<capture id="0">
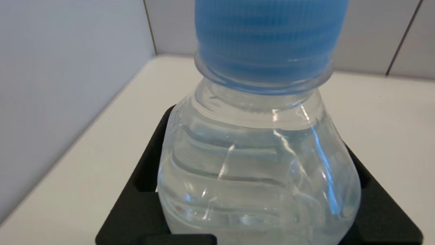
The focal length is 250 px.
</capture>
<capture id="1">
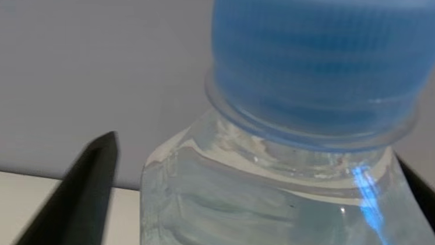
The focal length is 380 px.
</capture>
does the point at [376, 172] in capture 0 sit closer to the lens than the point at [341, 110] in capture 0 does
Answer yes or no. Yes.
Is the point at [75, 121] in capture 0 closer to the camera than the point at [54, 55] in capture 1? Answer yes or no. No.
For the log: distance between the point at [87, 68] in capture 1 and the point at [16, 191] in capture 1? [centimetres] 10.7 cm.
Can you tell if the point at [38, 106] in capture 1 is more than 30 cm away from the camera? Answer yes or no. No.
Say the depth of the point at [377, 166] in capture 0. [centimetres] 27.7 cm.
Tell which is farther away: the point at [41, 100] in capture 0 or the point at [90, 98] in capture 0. The point at [90, 98] in capture 0.
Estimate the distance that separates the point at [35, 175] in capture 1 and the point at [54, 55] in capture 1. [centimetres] 10.1 cm.
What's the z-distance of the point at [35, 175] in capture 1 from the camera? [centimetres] 26.6 cm.
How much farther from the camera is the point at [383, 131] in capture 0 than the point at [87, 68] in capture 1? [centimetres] 10.0 cm.
